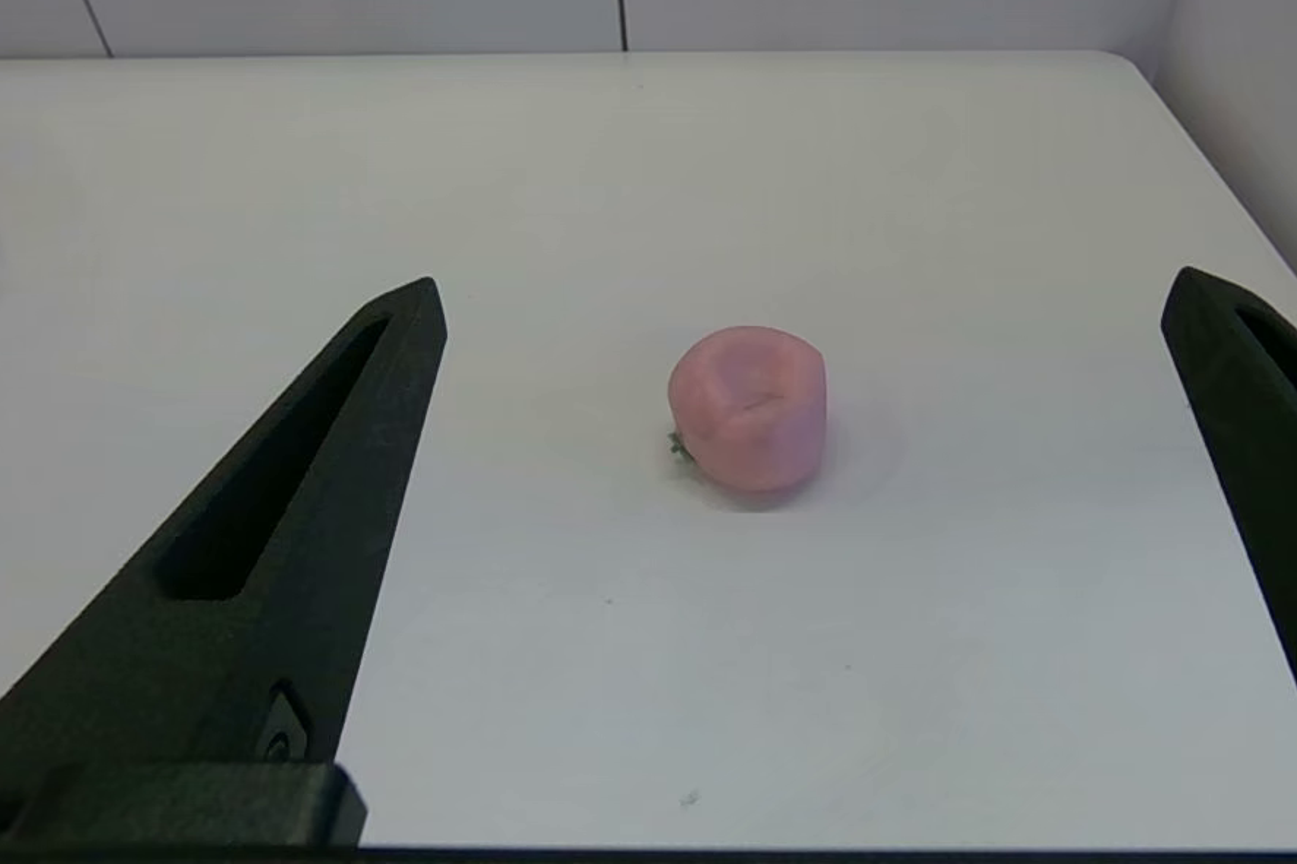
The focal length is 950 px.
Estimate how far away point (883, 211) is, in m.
0.53
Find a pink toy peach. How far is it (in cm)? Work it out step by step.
Position in the image: (747, 407)
Endpoints: (747, 326), (747, 499)
Apparent size = 499 − 326 = 173 px
Real size ≈ 6.6 cm
Distance from the camera = focal length × real size ÷ apparent size = 950 × 6.6 ÷ 173 = 36.2 cm
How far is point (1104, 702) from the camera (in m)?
0.30
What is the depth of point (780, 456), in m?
0.35
